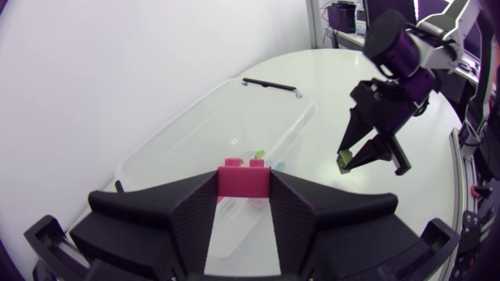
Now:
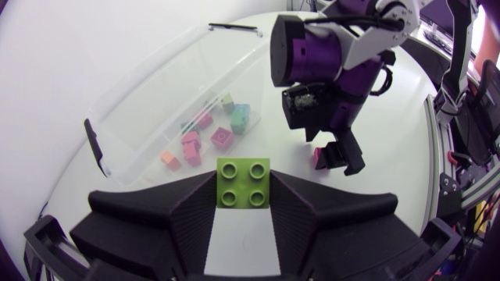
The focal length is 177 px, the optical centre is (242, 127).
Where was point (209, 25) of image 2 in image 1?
[243, 80]
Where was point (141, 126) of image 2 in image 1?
hidden
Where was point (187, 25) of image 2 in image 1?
[214, 68]
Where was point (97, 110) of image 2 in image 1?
[128, 171]
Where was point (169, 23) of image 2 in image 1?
[196, 66]
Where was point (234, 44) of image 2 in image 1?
[271, 103]
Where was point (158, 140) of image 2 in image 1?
hidden
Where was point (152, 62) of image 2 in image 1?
[186, 120]
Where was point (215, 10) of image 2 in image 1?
[241, 52]
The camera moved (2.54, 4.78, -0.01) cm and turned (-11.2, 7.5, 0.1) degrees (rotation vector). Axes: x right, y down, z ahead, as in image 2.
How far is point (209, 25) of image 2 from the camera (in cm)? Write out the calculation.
In image 1: (243, 80)
Lens distortion: too large to triangulate
Depth by eye ≈ 29.3 cm
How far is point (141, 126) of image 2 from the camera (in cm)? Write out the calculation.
In image 1: hidden, so can't triangulate
Depth by eye ≈ 29.5 cm
